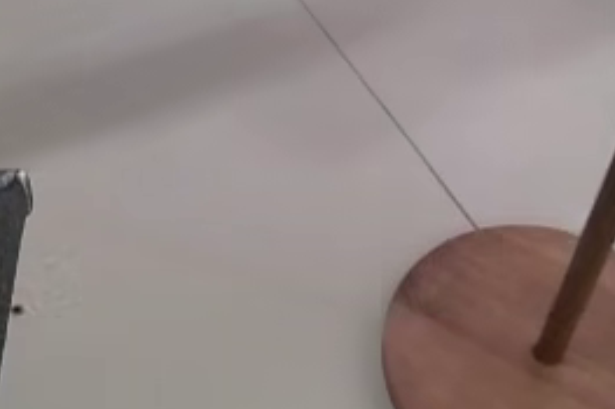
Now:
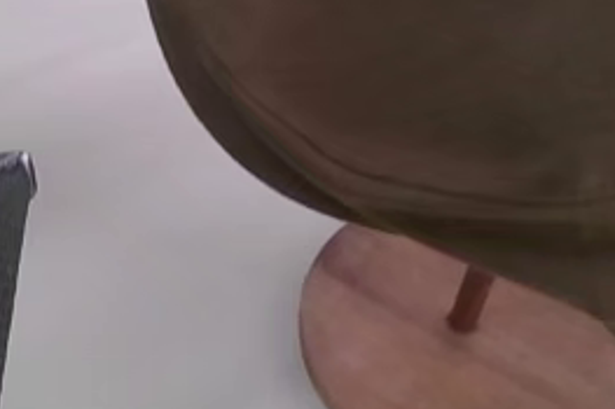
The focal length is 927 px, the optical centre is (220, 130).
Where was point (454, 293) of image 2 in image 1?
[541, 323]
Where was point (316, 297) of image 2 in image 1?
[399, 330]
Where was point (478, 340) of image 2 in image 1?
[566, 371]
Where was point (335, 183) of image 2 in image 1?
moved
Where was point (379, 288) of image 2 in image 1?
[464, 320]
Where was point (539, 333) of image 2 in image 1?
out of view
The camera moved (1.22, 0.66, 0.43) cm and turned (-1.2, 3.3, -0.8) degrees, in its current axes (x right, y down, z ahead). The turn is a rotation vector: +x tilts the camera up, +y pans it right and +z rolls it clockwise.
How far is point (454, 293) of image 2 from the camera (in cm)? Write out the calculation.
Match in image 1: (541, 323)
Lens distortion: small
Corrected for the turn = (541, 323) rotated by (1.2, -3.3, 0.8) degrees = (479, 304)
Disparity in x = 479 - 454 = 25 px
Pixels from centre = 479 - 220 = 259 px
Depth = (focal length * move right - pixels from centre * move ahead) / disparity = (927 * 1.22 - 259 * 0.43) / 25 = (1130.94 - 111.37) / 25 = 1019.57 / 25 = 40.8 cm
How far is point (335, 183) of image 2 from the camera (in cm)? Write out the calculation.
Match in image 1: it moved, so can't triangulate
Depth ~ 20.7 cm
